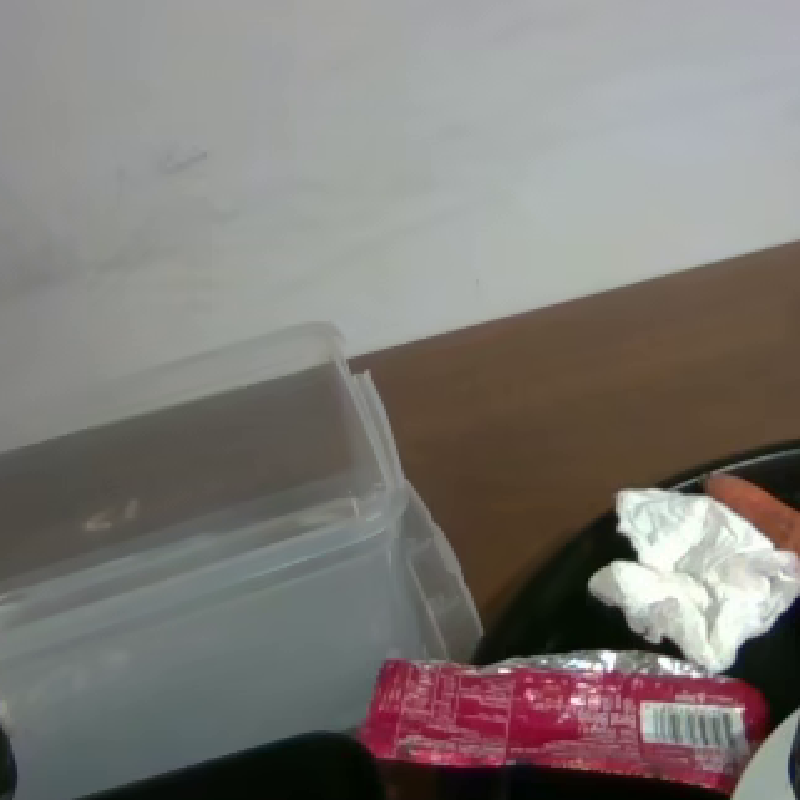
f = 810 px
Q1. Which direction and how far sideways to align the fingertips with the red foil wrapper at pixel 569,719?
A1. Right by 54 mm

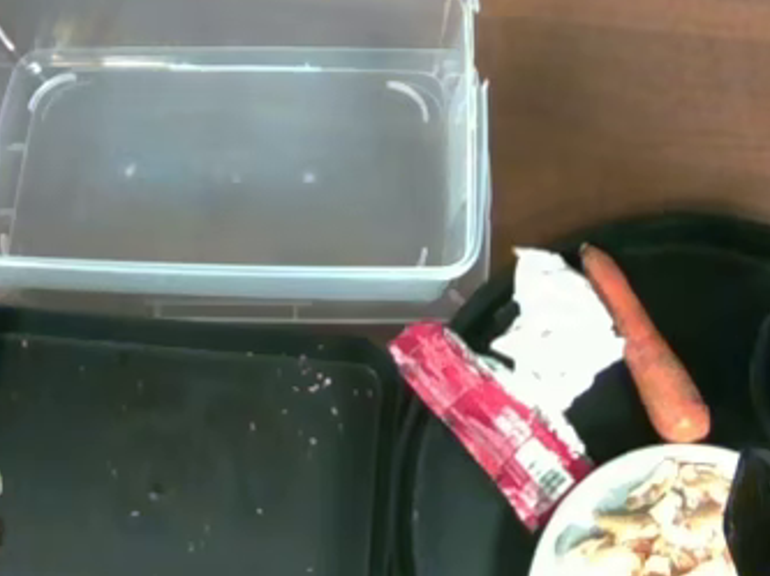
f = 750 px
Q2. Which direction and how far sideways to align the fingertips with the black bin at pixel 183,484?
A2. Left by 107 mm

